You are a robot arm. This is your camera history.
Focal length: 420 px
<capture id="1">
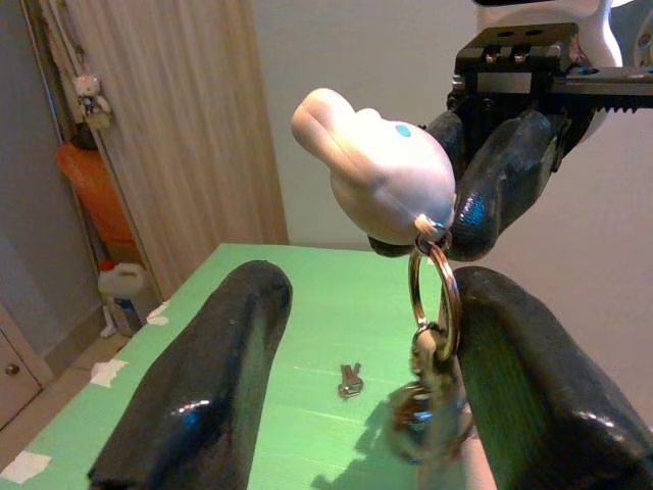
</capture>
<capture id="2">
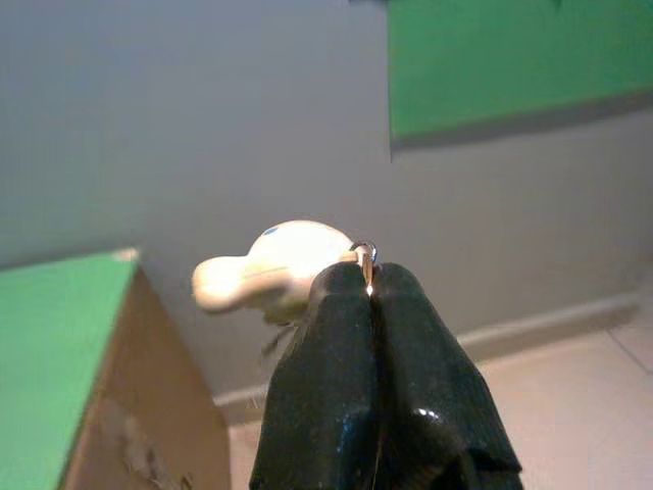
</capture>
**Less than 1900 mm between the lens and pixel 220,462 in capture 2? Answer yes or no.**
Yes.

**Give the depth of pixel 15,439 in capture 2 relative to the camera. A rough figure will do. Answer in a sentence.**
In camera coordinates, pixel 15,439 in capture 2 has a depth of 374 mm.

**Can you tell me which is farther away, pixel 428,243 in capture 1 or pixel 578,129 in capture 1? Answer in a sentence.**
Ranking pixel 428,243 in capture 1 and pixel 578,129 in capture 1 by depth, the farther comes out as pixel 578,129 in capture 1.

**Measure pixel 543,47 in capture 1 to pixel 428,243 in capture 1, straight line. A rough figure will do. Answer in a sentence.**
Pixel 543,47 in capture 1 and pixel 428,243 in capture 1 are 93 mm apart.

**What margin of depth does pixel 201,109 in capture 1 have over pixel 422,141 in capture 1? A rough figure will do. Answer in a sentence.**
The range offset of pixel 201,109 in capture 1 beyond pixel 422,141 in capture 1 is 781 mm.

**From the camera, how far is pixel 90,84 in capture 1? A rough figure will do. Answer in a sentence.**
The z-distance from the camera to pixel 90,84 in capture 1 is 882 mm.

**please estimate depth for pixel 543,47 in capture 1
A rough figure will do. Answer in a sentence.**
Measured from the camera, pixel 543,47 in capture 1 is 138 mm away.

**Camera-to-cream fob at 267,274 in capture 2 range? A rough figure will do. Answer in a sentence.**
The camera sees the cream fob at 267,274 in capture 2 at a depth of 103 mm.

